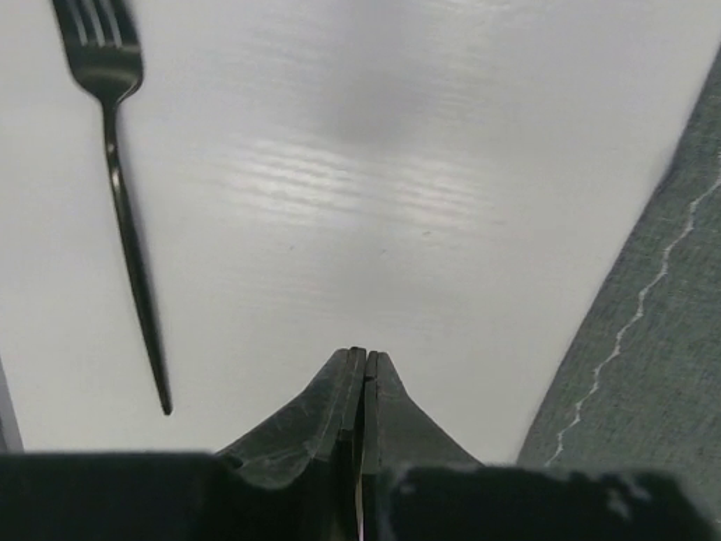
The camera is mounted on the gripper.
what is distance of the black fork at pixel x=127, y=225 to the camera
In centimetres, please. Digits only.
22.7
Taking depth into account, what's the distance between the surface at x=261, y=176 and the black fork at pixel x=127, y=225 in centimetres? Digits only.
5.9
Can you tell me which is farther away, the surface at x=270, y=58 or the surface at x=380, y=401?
surface at x=270, y=58
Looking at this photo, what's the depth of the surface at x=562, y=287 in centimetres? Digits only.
24.2
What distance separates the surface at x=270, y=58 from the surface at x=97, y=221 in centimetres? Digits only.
10.2
